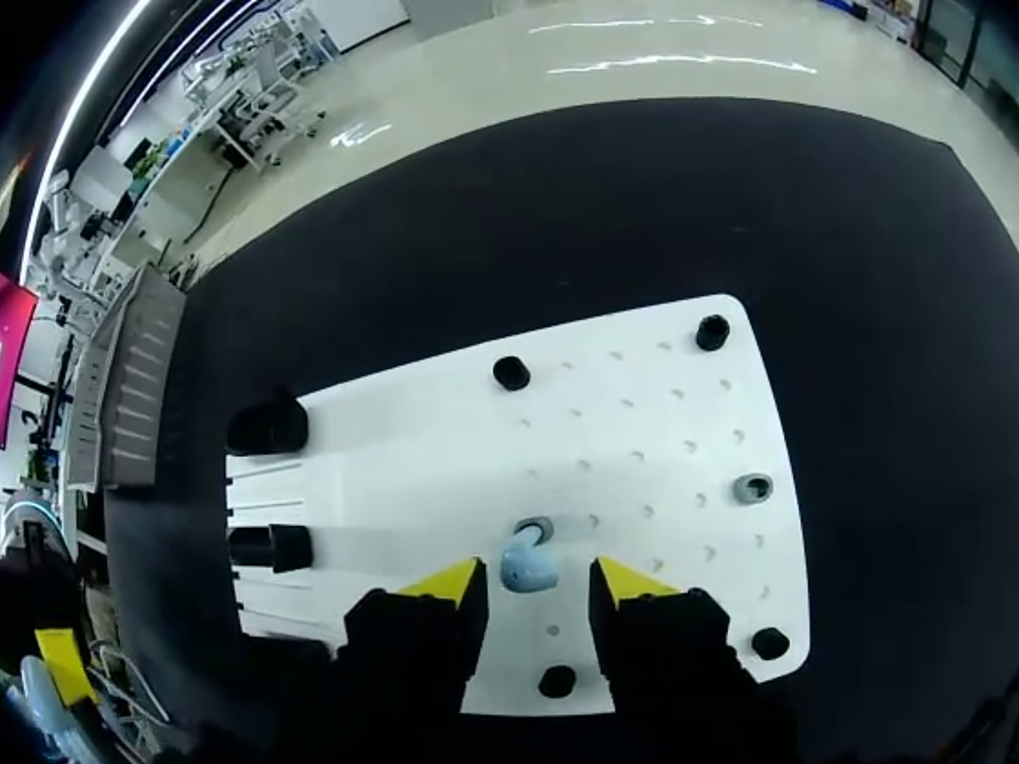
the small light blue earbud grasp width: 0.016 metres
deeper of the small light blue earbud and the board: The board
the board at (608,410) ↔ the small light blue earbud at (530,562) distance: 0.066 metres
